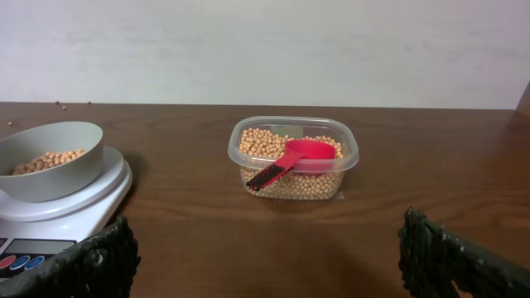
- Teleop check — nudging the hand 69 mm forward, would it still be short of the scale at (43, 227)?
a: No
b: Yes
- b
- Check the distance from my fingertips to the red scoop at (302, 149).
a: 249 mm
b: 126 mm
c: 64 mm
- a
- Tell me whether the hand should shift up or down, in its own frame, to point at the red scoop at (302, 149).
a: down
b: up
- a
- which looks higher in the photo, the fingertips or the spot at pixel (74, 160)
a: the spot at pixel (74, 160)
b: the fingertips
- a
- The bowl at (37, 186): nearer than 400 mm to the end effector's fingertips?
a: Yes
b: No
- a
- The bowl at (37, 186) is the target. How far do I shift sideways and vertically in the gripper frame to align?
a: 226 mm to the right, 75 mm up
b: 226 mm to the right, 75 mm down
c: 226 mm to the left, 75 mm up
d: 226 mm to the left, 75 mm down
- d
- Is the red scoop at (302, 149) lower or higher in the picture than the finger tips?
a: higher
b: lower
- a
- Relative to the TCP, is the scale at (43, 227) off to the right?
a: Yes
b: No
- b
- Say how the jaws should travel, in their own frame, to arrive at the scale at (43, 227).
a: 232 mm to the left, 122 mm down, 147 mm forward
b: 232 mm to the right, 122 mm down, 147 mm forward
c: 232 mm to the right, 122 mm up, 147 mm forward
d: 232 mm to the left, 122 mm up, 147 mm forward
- a
